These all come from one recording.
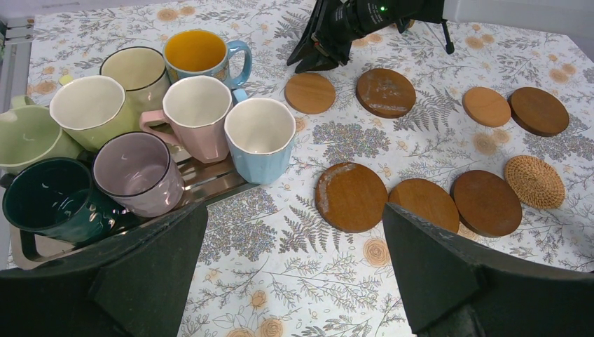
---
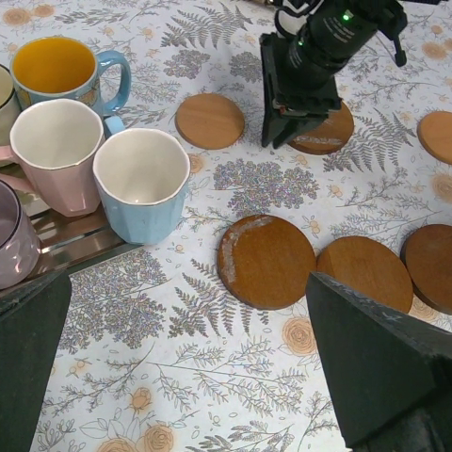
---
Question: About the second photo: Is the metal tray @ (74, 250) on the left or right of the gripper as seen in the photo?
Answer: left

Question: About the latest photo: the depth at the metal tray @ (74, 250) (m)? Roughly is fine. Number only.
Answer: 0.44

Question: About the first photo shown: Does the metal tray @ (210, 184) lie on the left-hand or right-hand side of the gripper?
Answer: left

